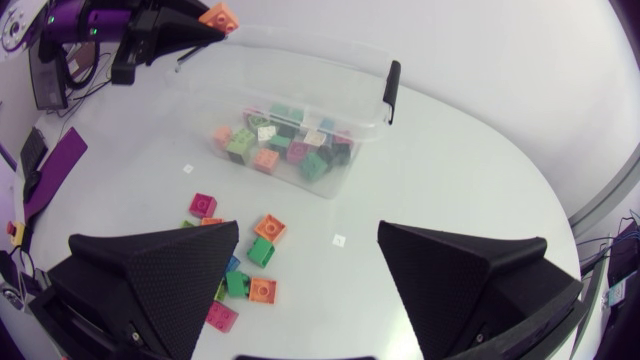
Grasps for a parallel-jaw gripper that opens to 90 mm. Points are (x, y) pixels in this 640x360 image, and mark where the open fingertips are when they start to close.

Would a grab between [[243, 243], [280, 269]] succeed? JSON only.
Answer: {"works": true}

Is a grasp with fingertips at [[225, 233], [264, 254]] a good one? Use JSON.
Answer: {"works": false, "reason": "finger_hits_object"}

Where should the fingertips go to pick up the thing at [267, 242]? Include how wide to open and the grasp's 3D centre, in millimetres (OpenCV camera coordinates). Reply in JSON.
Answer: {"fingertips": [[247, 246], [276, 262]], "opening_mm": 45, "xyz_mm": [-64, 113, 280]}

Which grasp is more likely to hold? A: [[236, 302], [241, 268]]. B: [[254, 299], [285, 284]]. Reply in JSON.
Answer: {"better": "A", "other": "finger_hits_object"}

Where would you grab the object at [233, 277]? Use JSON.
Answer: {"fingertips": [[248, 305], [258, 272]]}

